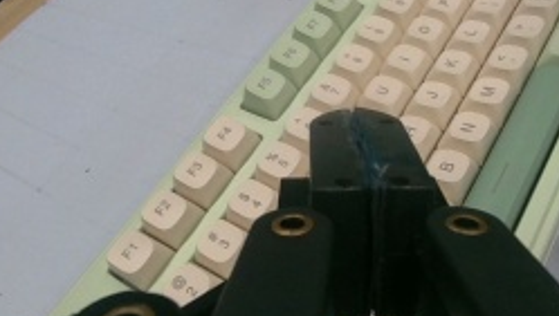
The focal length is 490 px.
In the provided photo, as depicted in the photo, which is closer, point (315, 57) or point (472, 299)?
point (472, 299)

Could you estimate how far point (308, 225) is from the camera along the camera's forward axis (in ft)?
0.258

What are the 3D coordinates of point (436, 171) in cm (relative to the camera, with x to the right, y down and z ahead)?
(5.5, 0.5, 16.7)

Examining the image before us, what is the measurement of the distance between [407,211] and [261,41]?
0.730ft

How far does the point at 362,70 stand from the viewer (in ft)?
0.659

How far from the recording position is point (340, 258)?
0.282 ft

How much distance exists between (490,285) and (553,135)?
0.130 metres

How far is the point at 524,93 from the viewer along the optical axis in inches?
7.05

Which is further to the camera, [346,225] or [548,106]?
[548,106]

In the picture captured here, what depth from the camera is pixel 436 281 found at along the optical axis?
0.073 m

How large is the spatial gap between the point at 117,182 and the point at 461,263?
21.8 cm

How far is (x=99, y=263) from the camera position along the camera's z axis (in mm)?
188

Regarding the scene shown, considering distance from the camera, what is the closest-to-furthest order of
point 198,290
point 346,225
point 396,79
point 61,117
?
point 346,225 → point 198,290 → point 396,79 → point 61,117

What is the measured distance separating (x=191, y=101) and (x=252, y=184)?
0.110 m

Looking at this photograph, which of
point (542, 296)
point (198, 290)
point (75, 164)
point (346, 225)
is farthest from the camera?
point (75, 164)

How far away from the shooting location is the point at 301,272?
0.221 ft

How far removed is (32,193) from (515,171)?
0.785ft

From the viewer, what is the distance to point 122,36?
33.6cm

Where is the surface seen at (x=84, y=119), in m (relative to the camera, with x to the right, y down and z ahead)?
(-0.112, -0.022, 0.296)

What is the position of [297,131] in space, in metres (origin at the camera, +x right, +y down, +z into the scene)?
(0.007, -0.010, 0.191)

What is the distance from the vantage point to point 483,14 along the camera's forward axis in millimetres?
205

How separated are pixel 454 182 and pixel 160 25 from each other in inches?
9.36

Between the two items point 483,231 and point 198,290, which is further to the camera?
point 198,290
